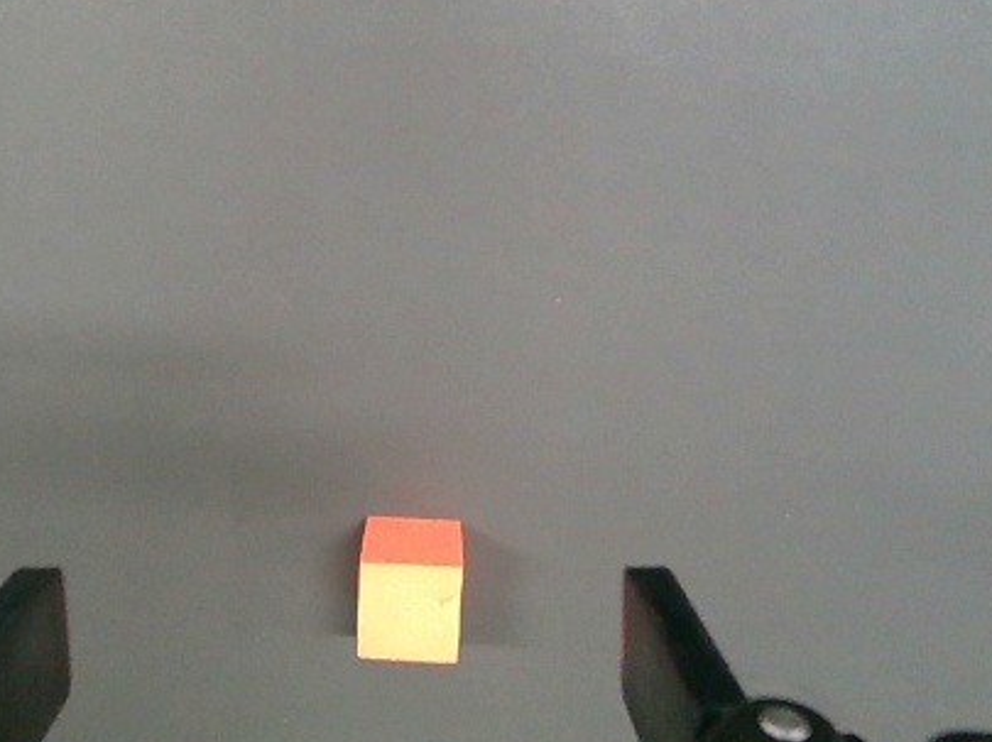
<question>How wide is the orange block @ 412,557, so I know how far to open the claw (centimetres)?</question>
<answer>5.8 centimetres</answer>
